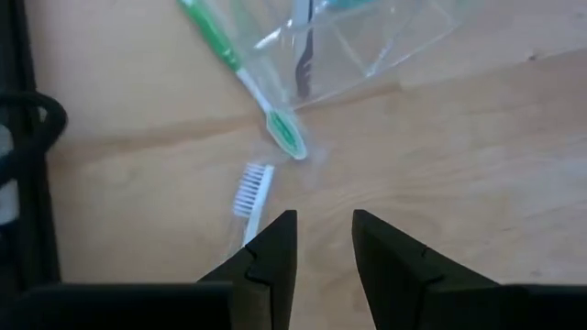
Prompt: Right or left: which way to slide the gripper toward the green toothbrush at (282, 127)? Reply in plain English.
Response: Relative to the gripper, the green toothbrush at (282, 127) is on the left.

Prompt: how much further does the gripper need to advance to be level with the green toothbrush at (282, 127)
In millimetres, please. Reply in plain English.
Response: Along the gripper's pointing direction, the green toothbrush at (282, 127) lies ahead of the fingertips by 76 mm.

